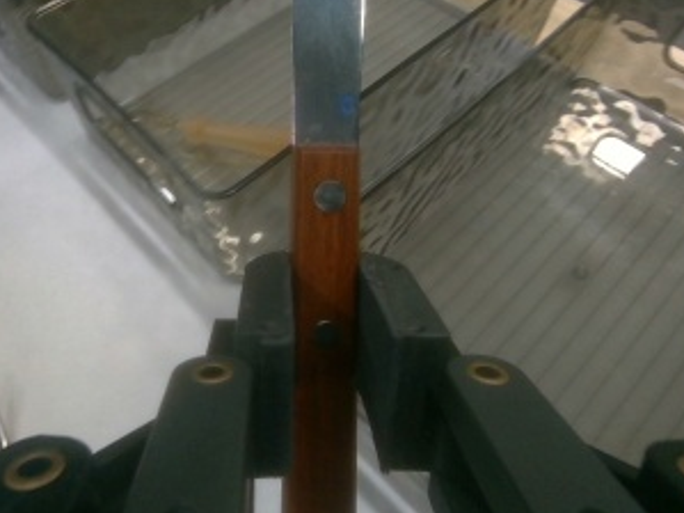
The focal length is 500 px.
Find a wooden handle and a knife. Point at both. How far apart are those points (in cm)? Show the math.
Wooden handle: at (321, 482), depth ~ 8.6 cm
Knife: at (335, 257), depth ~ 8.4 cm
Offset in the image plane ~ 3.9 cm
Depth offset = 8.6 - 8.4 = 0.2 cm
Distance = sqrt(offset in the image plane**2 + depth offset**2) = sqrt(3.9**2 + 0.2**2) = 3.9 cm
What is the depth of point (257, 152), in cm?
28.6
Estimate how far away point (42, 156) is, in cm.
29.9
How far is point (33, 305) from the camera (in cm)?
25.1
